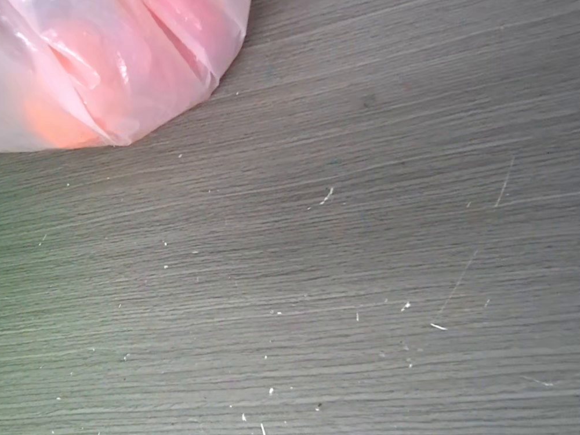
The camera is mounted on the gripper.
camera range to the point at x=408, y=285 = 0.221 m.
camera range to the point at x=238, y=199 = 0.245 m.
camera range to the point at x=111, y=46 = 0.183 m.
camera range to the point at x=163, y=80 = 0.209 m.
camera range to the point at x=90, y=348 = 0.235 m.
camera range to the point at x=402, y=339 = 0.214 m.
